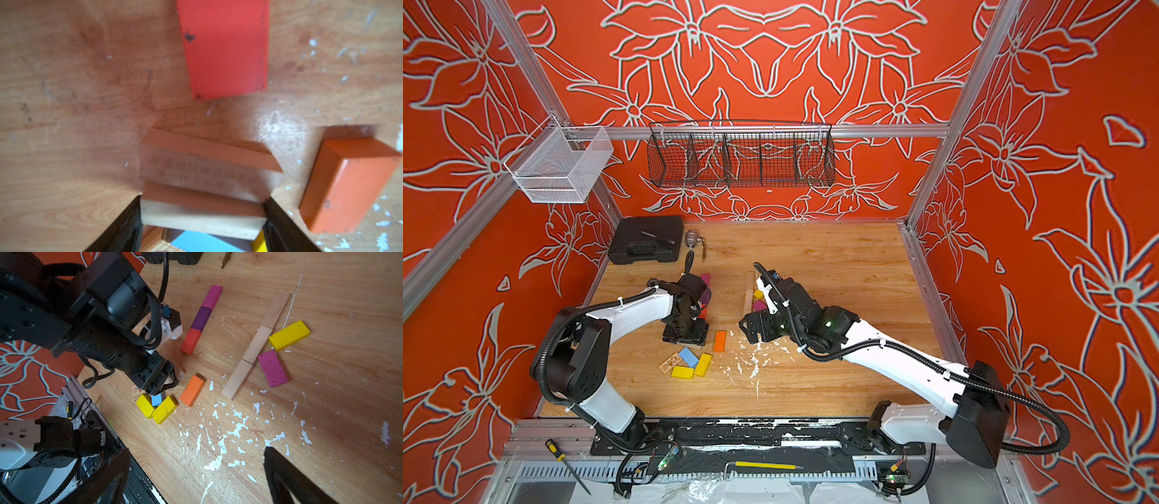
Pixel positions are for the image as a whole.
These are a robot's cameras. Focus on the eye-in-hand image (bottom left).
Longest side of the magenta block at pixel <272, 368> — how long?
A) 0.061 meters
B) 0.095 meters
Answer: A) 0.061 meters
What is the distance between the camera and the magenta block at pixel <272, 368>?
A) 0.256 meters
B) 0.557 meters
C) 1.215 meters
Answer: A) 0.256 meters
